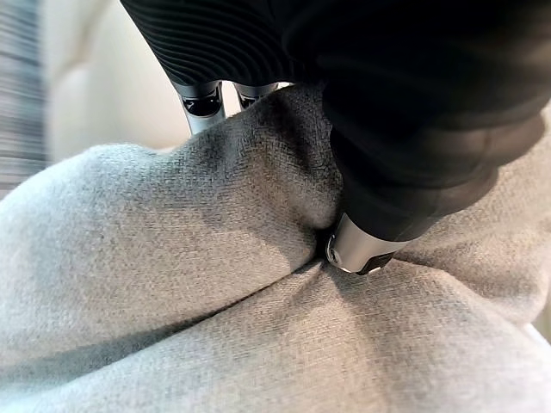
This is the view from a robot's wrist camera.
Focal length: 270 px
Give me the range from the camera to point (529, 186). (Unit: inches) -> Maybe 3.1 inches.
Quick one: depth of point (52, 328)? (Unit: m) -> That's 0.076 metres.
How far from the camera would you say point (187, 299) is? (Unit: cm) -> Somewhere near 7.8 centimetres.
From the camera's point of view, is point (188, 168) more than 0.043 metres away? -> Yes
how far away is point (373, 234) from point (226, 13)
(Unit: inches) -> I'd say 2.5 inches.
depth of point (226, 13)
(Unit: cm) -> Estimated at 6.3 centimetres.
